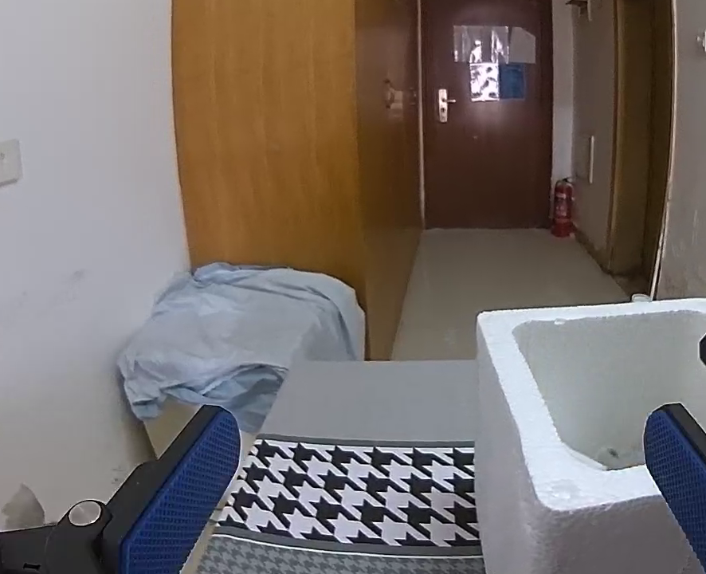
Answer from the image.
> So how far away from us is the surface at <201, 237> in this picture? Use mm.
Maybe 1545 millimeters.
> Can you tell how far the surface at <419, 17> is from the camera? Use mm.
It's about 3366 millimeters away.
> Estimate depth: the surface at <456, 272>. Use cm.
About 299.9 centimeters.
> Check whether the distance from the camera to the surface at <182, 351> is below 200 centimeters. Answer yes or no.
yes
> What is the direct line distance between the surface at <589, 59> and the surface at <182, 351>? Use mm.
~3120 millimeters
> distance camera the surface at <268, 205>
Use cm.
It's about 146.0 centimeters away.
